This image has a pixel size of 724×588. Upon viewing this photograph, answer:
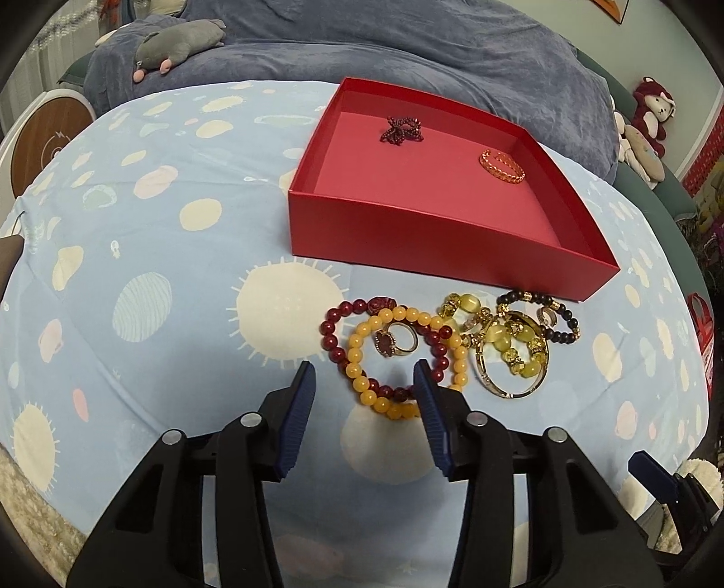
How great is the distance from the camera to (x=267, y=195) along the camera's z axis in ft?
0.62

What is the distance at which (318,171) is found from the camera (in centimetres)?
20.5

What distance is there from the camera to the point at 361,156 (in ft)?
0.77

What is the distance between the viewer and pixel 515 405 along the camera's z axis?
13.6cm

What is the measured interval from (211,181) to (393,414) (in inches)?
8.50

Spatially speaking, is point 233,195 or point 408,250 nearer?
point 408,250

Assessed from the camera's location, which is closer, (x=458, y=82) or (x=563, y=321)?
(x=563, y=321)

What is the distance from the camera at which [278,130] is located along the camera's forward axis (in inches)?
9.70

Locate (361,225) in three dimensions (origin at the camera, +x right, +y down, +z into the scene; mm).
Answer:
(-1, -35, 139)

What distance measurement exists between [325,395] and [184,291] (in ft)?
0.33

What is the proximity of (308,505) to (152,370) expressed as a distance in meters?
0.10

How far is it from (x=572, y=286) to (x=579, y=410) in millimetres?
94

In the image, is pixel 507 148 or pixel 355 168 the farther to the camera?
pixel 507 148

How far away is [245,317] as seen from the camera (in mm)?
139

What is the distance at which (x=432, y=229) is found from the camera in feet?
0.45

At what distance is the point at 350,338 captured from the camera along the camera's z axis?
5.27 inches

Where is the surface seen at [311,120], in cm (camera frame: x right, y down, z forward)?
(-5.8, -19.5, 26.8)

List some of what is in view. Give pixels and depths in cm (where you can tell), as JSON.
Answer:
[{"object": "yellow bead bracelet", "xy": [385, 405]}, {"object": "yellow-green bead bracelet", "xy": [520, 348]}, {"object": "dark red beaded bow", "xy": [402, 129], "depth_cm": 26.3}, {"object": "blue blanket", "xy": [407, 49]}, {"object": "grey plush toy", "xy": [180, 43]}, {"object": "red open box", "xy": [430, 244], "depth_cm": 14.9}]
